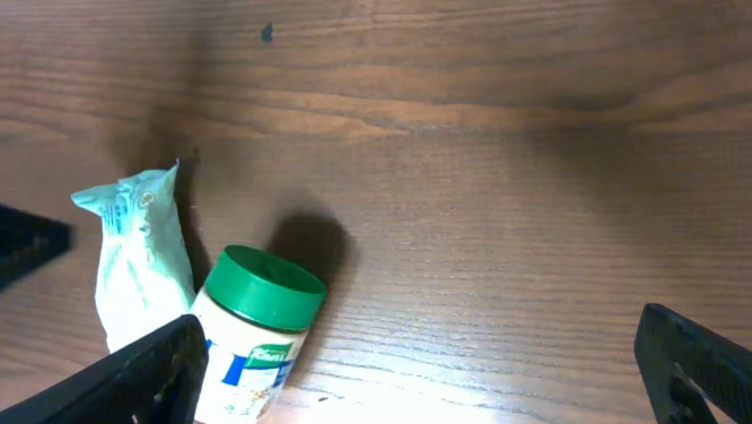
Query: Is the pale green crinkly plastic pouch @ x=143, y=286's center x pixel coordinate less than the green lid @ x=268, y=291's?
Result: Yes
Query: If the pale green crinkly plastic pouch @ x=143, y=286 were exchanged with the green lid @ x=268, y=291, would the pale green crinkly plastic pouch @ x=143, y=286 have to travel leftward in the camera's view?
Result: No
